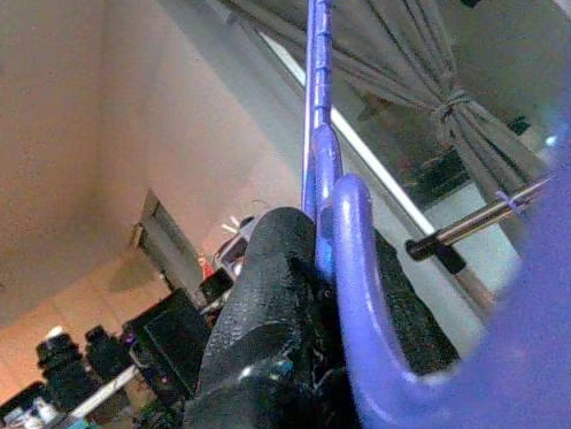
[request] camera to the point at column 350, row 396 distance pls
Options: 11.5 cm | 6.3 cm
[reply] 6.3 cm
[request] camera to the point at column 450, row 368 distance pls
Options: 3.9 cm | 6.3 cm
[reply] 6.3 cm
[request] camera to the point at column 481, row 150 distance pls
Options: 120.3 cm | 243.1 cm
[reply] 120.3 cm
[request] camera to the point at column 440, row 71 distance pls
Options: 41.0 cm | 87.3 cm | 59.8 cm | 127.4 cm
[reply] 127.4 cm
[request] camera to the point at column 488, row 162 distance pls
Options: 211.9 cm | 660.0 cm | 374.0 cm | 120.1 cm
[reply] 120.1 cm
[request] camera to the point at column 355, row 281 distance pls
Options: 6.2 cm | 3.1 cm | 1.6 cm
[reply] 6.2 cm
